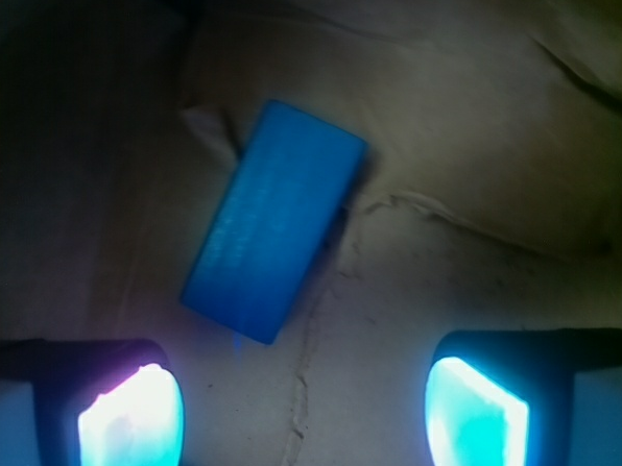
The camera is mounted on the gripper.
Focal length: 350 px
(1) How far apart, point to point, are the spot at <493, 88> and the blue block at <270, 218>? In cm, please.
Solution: Close to 8.7 cm.
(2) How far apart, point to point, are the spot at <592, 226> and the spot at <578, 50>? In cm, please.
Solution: Close to 5.7 cm.
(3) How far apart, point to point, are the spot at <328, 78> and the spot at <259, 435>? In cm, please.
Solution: Close to 12.0 cm.
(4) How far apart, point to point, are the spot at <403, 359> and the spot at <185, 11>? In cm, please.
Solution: Close to 13.4 cm.
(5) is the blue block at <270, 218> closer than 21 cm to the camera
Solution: Yep.
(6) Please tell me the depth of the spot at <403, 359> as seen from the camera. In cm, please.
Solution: Looks like 11.3 cm.
